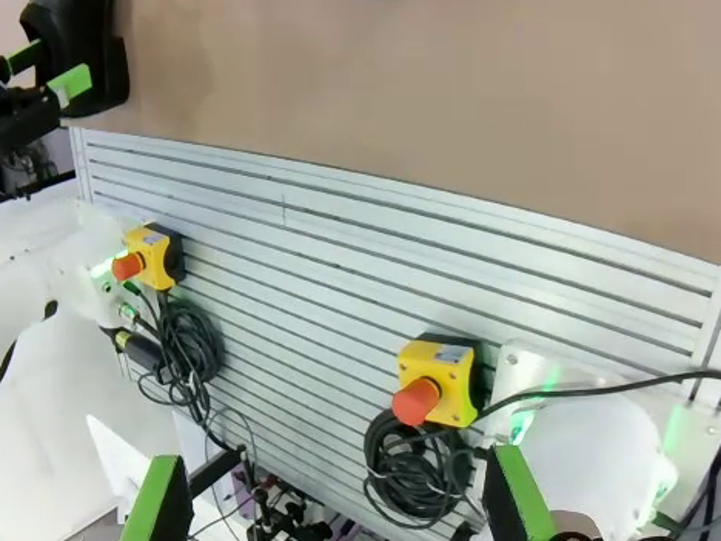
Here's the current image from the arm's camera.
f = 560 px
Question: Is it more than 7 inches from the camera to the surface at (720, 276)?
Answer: Yes.

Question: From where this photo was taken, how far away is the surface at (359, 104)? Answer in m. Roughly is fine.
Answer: 0.39

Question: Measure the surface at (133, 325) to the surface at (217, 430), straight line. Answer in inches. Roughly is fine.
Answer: 10

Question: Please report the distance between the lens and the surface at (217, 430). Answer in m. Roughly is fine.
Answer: 0.98

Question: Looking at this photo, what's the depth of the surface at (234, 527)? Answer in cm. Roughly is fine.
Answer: 88

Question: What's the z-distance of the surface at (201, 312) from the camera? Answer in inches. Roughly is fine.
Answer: 34

